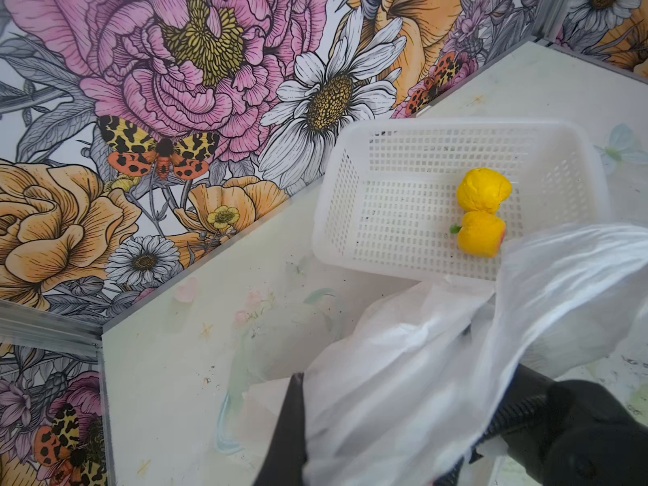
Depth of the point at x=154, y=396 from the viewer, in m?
0.454 meters

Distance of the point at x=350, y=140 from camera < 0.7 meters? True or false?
true

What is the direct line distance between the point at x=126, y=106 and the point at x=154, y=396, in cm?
42.8 centimeters

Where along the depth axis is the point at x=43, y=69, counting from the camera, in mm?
267 millimeters

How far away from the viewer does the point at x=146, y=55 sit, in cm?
30.7 centimeters

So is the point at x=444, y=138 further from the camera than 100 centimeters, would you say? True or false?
false

